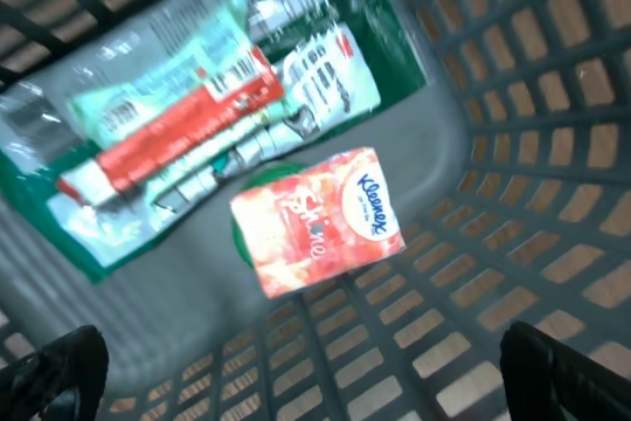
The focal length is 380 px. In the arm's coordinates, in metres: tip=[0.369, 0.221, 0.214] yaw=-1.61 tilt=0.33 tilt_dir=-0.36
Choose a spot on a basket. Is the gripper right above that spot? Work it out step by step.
Basket: at (526, 150)
Going straight down, the gripper lands at: (282, 253)
Error right in the picture ~ 0.151 m
Error up in the picture ~ 0.052 m
Picture right, in the arm's axes = (cos(yaw), sin(yaw)) = (cos(-1.61), sin(-1.61)) = (-0.039, -0.999)
Picture up, in the arm's axes = (-sin(yaw), cos(yaw)) = (0.999, -0.039)
Move = error right * picture right + error up * picture up = 0.151 * (-0.039, -0.999) + 0.052 * (0.999, -0.039) = (0.046, -0.153) m
Goal = tip + move = (0.369, 0.221) + (0.046, -0.153) = (0.415, 0.068) m
Length of the move = sqrt(0.046**2 + (-0.153)**2) = 0.160 m
Lined up (within 0.02 m)? 0.160 >= 0.02, so no
